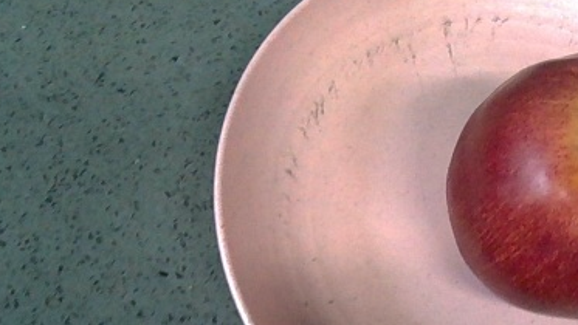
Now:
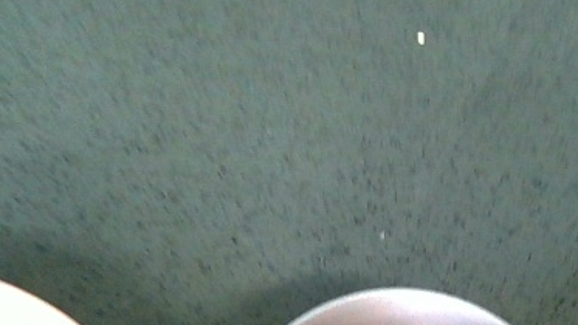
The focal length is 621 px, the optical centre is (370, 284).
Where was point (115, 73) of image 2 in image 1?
out of view
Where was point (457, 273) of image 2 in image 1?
out of view
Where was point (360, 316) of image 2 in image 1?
out of view
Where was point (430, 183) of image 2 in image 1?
out of view
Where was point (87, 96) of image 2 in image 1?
out of view
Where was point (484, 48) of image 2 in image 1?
out of view
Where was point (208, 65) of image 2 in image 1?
out of view
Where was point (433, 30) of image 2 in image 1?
out of view
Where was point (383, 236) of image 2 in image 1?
out of view
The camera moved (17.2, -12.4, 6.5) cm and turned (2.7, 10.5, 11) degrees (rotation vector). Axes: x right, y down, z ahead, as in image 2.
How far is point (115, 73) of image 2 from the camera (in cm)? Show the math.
Same point in image 1: out of view, so can't triangulate
Depth ≈ 28.5 cm
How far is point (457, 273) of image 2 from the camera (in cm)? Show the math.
Same point in image 1: out of view, so can't triangulate
Depth ≈ 26.9 cm
